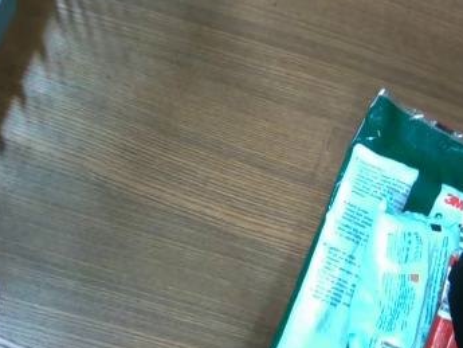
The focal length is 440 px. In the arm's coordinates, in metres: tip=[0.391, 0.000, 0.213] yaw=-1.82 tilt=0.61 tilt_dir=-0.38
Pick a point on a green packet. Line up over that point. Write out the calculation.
Green packet: at (418, 169)
Going straight down, the gripper lands at: (193, 216)
Error right in the picture ≈ 0.166 m
Error up in the picture ≈ 0.035 m
Picture right, in the arm's axes = (cos(yaw), sin(yaw)) = (cos(-1.82), sin(-1.82)) = (-0.247, -0.969)
Picture up, in the arm's axes = (-sin(yaw), cos(yaw)) = (0.969, -0.247)
Move = error right · picture right + error up · picture up = 0.166 · (-0.247, -0.969) + 0.035 · (0.969, -0.247) = (-0.007, -0.169) m
Goal = tip + move = (0.391, 0.000) + (-0.007, -0.169) = (0.384, -0.169) m
Distance to move = √((-0.007)² + (-0.169)²) = 0.169 m
Lined up already (within 0.02 m)? 0.169 ≥ 0.02, so no
